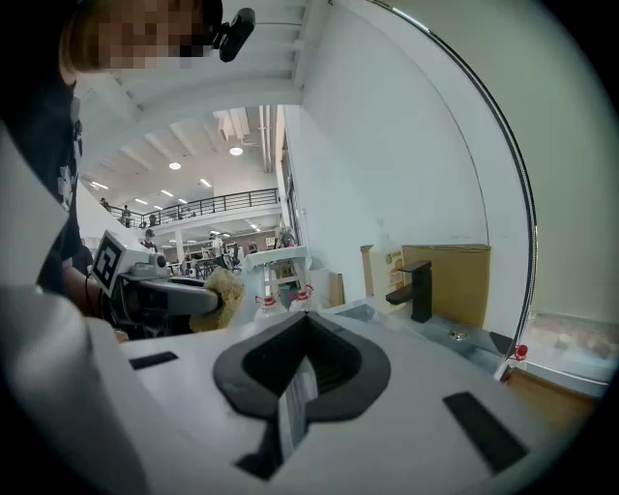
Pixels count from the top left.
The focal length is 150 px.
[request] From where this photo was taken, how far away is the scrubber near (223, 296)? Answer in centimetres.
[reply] Approx. 14.3 cm
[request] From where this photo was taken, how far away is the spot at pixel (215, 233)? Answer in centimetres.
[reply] Approx. 552.3 cm
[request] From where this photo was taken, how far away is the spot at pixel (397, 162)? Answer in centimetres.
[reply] Approx. 47.0 cm
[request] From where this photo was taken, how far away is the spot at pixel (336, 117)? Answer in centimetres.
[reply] Approx. 79.6 cm
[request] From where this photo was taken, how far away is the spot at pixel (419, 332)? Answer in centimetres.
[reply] Approx. 29.2 cm
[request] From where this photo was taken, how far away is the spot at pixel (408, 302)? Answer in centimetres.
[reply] Approx. 43.9 cm
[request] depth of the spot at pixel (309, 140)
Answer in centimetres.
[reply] Approx. 137.1 cm
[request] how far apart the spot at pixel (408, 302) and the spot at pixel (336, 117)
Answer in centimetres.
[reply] Approx. 112.8 cm
